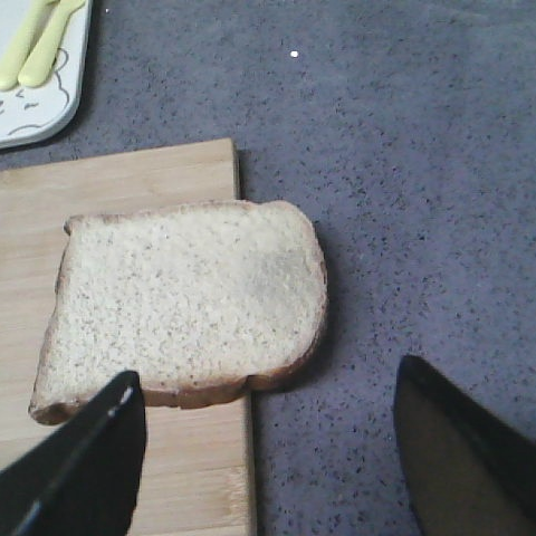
Q: Would a 30 centimetres advance of the TCP along its approach vector fall short of the bread seen at (201,296)?
A: No
Q: Is the closest approach of the TCP's axis to the bread seen at (201,296) within 4 centimetres?
A: No
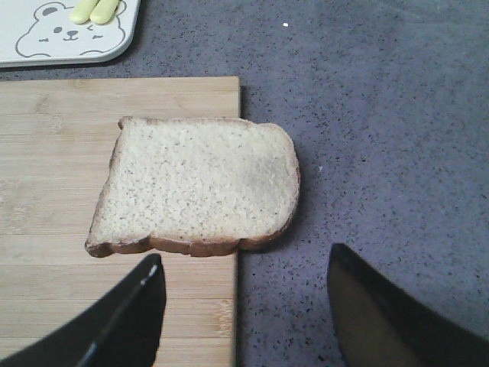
Q: Would a 30 centimetres advance of the TCP along its approach vector fall short of the bread seen at (195,186)?
A: No
Q: Is the closest approach of the TCP's axis to the bread seen at (195,186) within 2.3 centimetres?
A: No
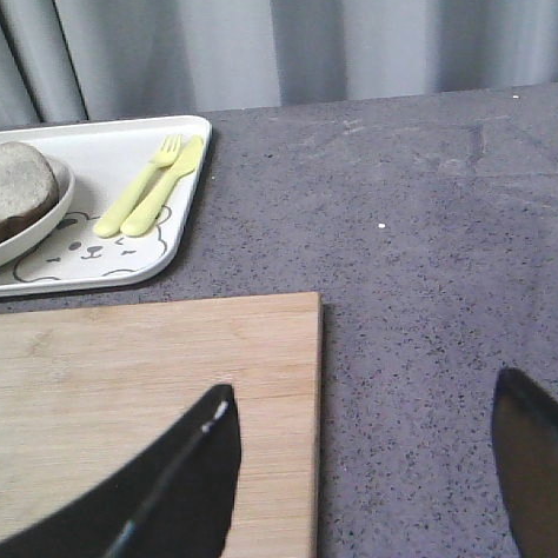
Q: Would a 60 centimetres advance of the TCP along its approach vector fall short of the bread seen at (21,184)?
A: No
